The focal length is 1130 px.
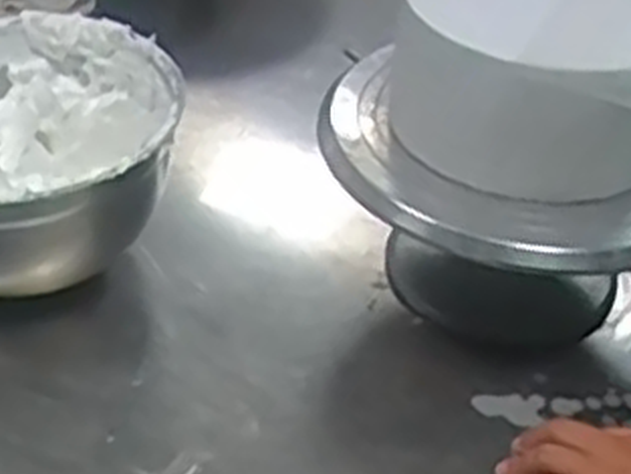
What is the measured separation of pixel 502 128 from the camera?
0.707 metres

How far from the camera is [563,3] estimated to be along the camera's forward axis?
826 mm

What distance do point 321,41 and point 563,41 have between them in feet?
1.147

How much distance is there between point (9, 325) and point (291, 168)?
272mm

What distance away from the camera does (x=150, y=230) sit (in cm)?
90.0

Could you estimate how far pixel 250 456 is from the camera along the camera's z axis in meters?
0.720

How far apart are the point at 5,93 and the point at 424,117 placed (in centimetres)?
33.9

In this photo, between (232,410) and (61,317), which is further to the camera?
(61,317)

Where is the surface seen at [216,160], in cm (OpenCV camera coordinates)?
(-8.6, -6.7, 98.2)

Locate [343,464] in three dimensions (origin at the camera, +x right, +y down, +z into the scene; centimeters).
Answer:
(1.8, 14.8, 73.0)

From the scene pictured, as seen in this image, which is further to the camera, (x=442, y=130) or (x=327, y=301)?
(x=327, y=301)

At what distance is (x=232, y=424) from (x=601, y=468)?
23.4cm

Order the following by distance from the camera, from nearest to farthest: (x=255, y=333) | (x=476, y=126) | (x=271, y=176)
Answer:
(x=476, y=126)
(x=255, y=333)
(x=271, y=176)

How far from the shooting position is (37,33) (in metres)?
0.858

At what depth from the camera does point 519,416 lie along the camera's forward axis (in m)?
0.766

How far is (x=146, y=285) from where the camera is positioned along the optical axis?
0.872 meters

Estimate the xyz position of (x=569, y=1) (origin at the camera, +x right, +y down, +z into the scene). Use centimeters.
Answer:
(18.2, -16.9, 82.1)

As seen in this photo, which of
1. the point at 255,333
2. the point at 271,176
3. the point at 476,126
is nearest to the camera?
the point at 476,126

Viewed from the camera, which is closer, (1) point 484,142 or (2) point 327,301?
(1) point 484,142

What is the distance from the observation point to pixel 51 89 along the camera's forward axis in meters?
0.861

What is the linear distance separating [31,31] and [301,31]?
361mm

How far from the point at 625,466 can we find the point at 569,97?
0.743 ft

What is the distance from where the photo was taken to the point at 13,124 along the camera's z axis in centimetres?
84.5
